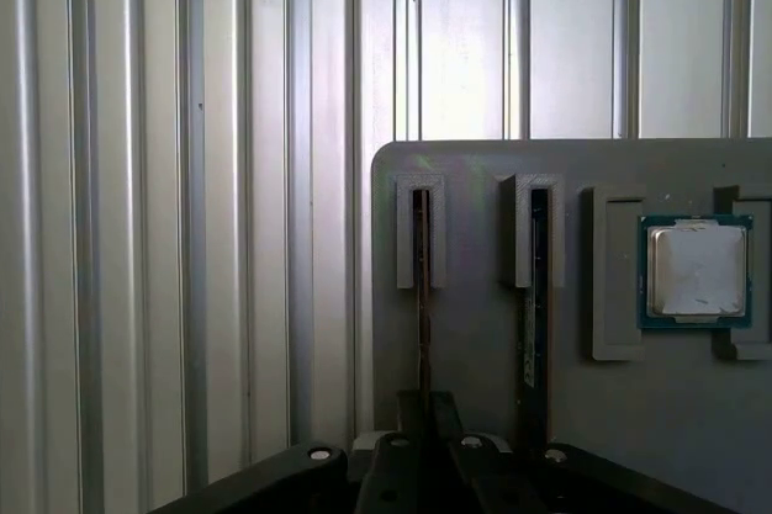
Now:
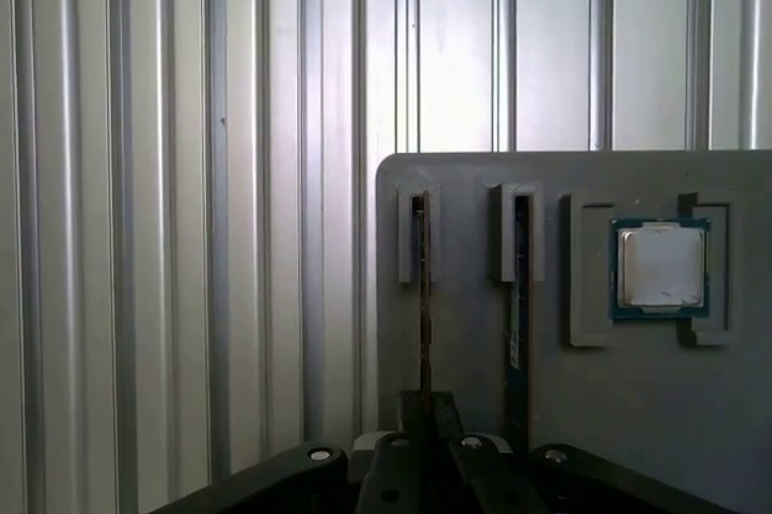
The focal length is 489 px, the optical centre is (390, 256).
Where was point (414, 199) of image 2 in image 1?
[416, 192]
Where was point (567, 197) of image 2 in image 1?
[589, 191]
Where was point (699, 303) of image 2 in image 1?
[741, 312]
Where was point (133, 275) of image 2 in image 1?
[99, 278]
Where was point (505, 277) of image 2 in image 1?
[519, 283]
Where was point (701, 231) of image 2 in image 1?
[742, 229]
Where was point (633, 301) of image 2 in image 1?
[664, 309]
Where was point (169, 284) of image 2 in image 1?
[139, 288]
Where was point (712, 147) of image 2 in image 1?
[751, 135]
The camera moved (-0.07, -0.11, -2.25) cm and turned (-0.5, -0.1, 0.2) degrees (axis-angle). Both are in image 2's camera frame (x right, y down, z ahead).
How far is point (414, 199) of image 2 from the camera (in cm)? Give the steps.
Same point in image 1: (416, 192)
Lens distortion: small
Without the rotation = (416, 192) rotated by (0.5, 0.1, -0.2) degrees = (417, 188)
Parallax in y = 188 - 199 = -11 px
Pixels from centre = 188 - 256 = -68 px
Depth = (focal length × move down - pixels from centre × move ahead) / parallax = (489 × (-0.11) - (-68) × (-2.25)) / (-11) = (-53.79 - 153) / (-11) = -206.79 / (-11) = 18.8 cm
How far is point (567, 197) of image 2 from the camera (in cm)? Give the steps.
Same point in image 1: (589, 191)
Lens distortion: small
Without the rotation = (589, 191) rotated by (0.5, 0.1, -0.2) degrees = (590, 186)
Parallax in x = 590 - 567 = 23 px
Pixels from centre = 590 - 390 = 200 px
Depth = (focal length × move right - pixels from centre × move ahead) / parallax = (489 × (-0.07) - 200 × (-2.25)) / 23 = (-34.23 - (-450)) / 23 = 415.77 / 23 = 18.1 cm
